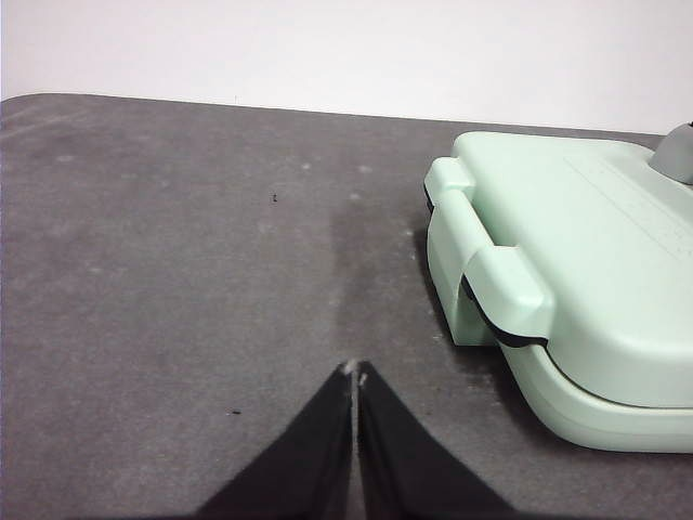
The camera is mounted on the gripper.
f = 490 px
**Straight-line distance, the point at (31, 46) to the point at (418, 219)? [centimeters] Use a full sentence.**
The segment joining the point at (31, 46) and the point at (418, 219) has a length of 54.5 cm.

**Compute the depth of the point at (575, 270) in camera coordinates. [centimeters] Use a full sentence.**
The depth of the point at (575, 270) is 23.0 cm.

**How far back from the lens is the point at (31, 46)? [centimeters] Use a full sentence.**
The point at (31, 46) has a depth from the camera of 61.6 cm.

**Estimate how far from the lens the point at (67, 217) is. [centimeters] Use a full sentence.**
The distance from the camera to the point at (67, 217) is 39.4 cm.

